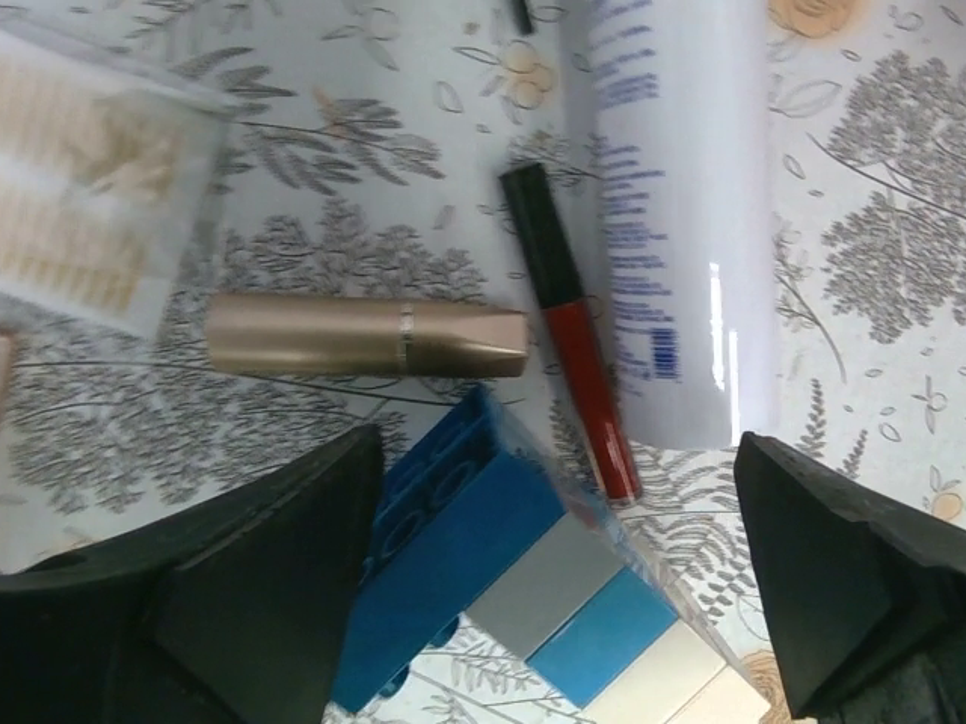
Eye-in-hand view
Input: Forward distance along the approach axis, fingertips to the white tube at <678, 49>? No need to be exact.
Output: 0.07 meters.
Input: left or right for the white tube at <678, 49>
Output: Right.
